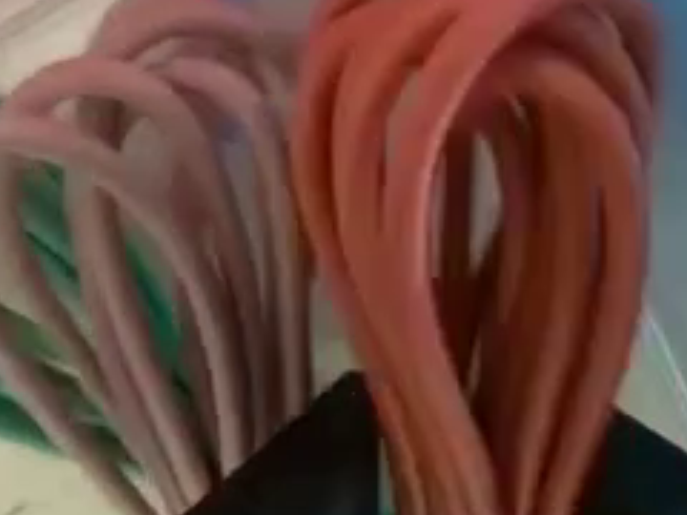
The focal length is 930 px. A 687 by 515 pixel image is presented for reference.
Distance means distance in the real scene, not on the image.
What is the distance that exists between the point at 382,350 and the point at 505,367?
1.1 cm

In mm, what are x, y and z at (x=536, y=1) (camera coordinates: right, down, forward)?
(16, -21, 75)

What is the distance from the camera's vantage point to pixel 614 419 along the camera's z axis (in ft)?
0.29

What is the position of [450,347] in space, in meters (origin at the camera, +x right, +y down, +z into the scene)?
(0.010, 0.008, 0.086)

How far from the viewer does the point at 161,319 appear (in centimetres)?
10.6

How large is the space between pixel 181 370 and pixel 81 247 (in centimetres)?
1.8

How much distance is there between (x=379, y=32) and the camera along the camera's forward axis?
0.260 feet

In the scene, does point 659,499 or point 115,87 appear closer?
point 659,499

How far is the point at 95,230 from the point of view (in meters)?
0.10

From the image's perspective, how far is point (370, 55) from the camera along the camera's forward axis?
0.08 metres

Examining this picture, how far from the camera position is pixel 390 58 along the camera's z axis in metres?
0.08

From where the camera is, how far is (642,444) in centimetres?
8.4

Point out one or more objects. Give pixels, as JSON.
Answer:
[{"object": "coiled orange-red USB cable", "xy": [485, 218]}]

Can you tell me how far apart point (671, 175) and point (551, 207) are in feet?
0.14

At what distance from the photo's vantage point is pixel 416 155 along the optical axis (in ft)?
0.25

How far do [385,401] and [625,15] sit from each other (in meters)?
0.04
